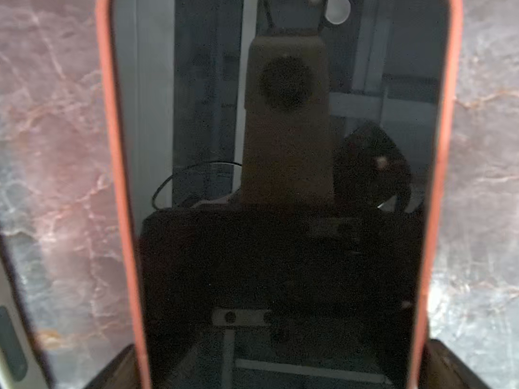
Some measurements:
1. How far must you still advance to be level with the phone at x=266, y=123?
approximately 0.008m
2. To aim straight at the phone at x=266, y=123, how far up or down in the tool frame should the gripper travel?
0.065m up
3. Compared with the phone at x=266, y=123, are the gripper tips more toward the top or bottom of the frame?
bottom
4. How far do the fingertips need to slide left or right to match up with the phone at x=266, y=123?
0.004m to the left
